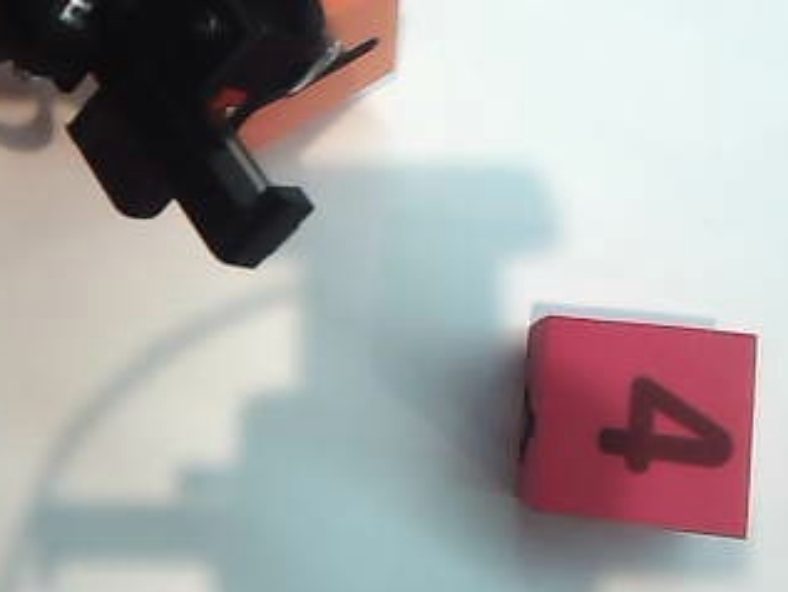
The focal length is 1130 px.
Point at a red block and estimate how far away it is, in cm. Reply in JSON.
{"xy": [642, 409], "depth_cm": 27.9}
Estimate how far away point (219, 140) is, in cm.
19.7
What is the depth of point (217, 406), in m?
0.338
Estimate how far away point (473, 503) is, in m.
0.328
